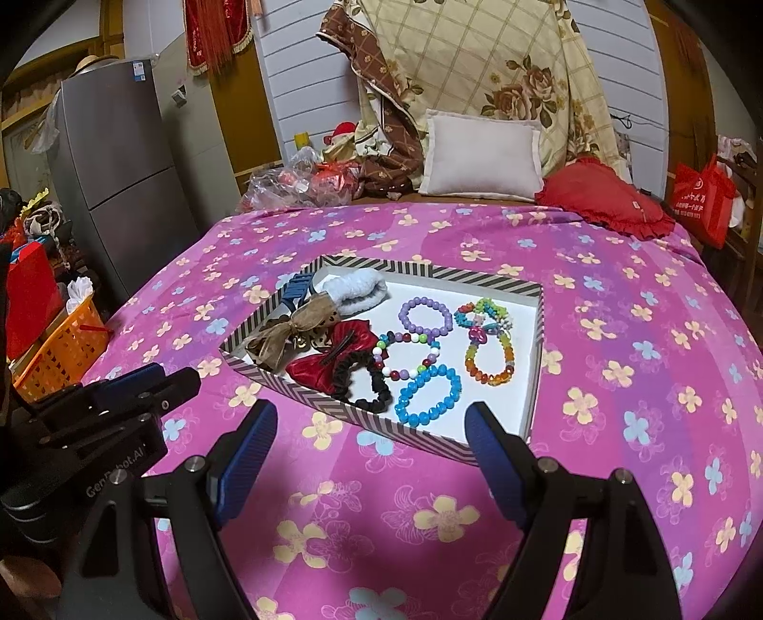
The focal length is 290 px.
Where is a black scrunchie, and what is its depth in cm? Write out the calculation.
Pixel: (364, 358)
Endpoints: (334, 369), (387, 387)
Span in pixels = sqrt((387 - 334)^2 + (387 - 369)^2) = 56 px
Actual span ≈ 5.4 cm
Depth = focal length * actual span / span in pixels = 290 * 5.4 / 56 = 28.0 cm
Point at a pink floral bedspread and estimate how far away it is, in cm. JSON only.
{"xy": [353, 524], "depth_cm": 18.4}
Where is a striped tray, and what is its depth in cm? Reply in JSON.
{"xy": [528, 294], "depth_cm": 32.1}
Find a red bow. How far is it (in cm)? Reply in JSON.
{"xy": [314, 371], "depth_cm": 28.7}
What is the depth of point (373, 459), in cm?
22.6
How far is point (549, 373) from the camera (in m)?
0.253
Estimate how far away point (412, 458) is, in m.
0.220
